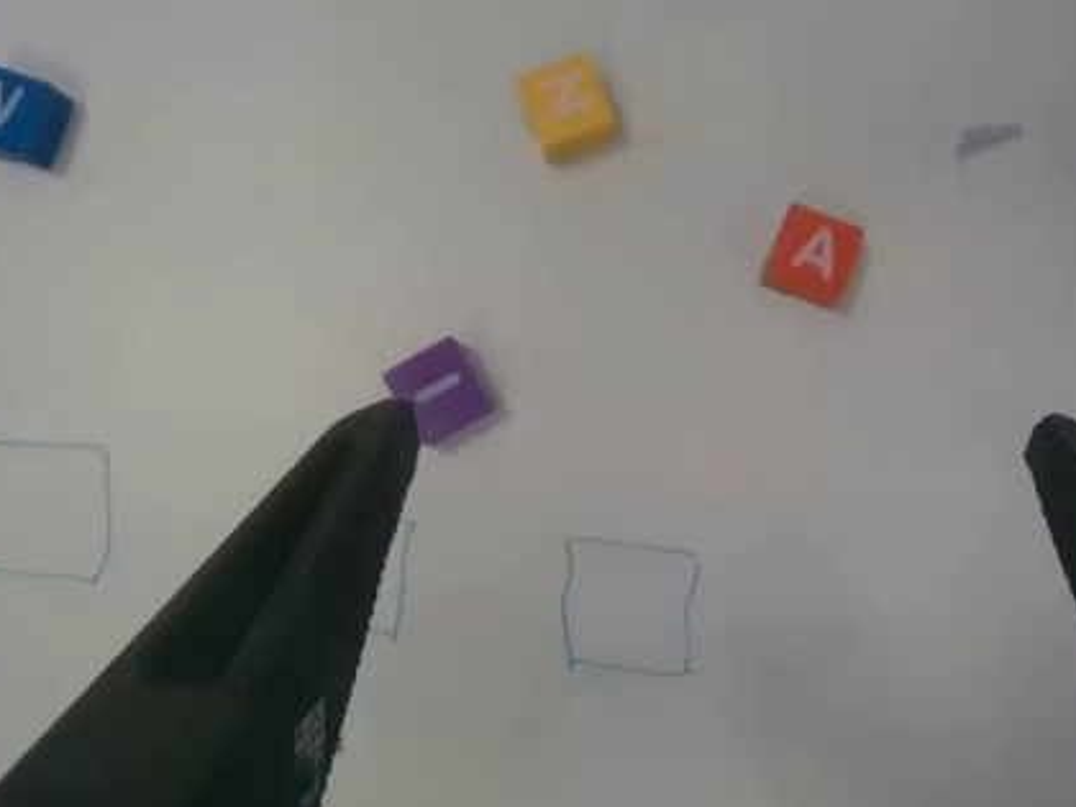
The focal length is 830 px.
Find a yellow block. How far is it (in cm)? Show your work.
Pixel: (564, 106)
Endpoints: (551, 61), (584, 153)
Size in pixels = sqrt((584 - 551)^2 + (153 - 61)^2) = 98 px
Actual size: about 3.5 cm
Distance = focal length * actual size / size in pixels = 830 * 3.5 / 98 = 29.6 cm
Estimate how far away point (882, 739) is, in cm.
32.2
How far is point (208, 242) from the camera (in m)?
0.317
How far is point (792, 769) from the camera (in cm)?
32.0
